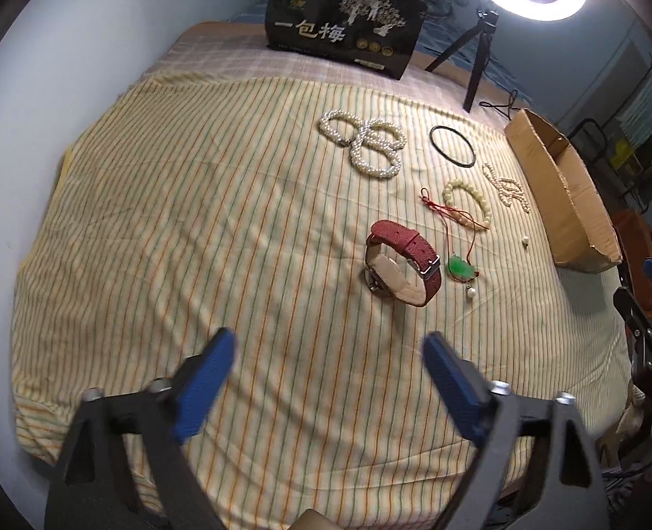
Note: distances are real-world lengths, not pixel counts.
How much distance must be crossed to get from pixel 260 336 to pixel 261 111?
0.757ft

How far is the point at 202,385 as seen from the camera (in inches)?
2.87

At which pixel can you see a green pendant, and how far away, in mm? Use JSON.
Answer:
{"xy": [463, 265], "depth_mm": 214}

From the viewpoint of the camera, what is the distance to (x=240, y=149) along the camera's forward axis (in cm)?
22.3

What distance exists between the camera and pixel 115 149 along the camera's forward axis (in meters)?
0.20

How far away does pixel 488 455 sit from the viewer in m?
0.04

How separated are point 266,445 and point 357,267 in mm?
148

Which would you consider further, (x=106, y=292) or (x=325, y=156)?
(x=325, y=156)

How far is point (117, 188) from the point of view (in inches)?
7.36

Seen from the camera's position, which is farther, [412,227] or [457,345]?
[412,227]

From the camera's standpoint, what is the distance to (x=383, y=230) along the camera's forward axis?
6.67 inches

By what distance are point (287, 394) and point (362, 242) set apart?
0.13 meters

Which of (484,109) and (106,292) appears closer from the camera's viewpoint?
(106,292)

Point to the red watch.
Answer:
(404, 262)

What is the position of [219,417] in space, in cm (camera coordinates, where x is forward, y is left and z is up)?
(14.6, 7.2, -10.3)

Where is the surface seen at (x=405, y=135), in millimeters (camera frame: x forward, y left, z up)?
(272, -93, 151)

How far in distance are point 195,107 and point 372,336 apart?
0.30 meters

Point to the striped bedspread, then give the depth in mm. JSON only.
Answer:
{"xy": [176, 231], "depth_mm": 186}

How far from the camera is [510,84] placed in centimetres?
55.5

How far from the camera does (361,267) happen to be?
202mm
